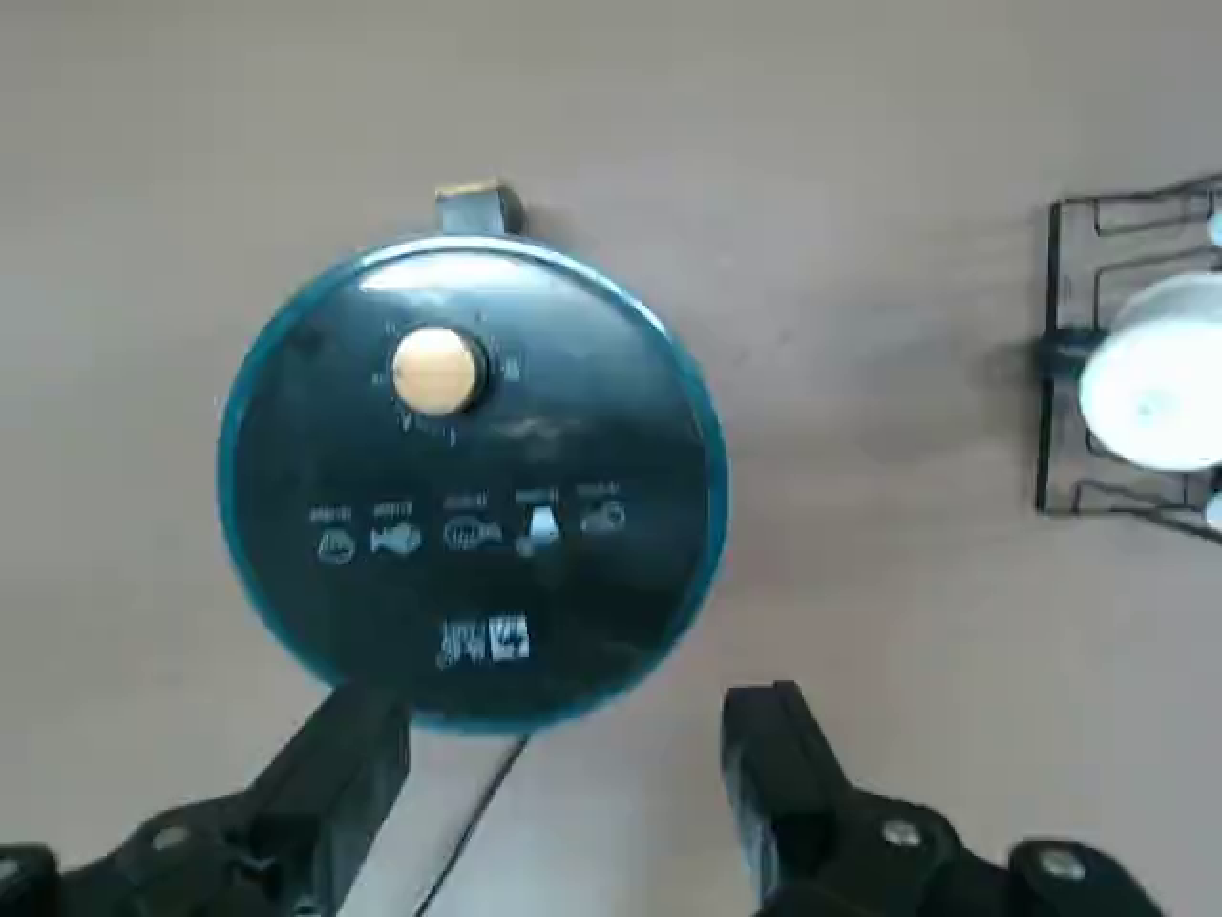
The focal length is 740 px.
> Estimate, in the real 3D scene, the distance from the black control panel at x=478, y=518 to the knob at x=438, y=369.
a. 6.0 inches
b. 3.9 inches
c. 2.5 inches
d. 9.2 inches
c. 2.5 inches
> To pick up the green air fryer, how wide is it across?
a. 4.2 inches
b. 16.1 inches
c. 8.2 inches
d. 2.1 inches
c. 8.2 inches
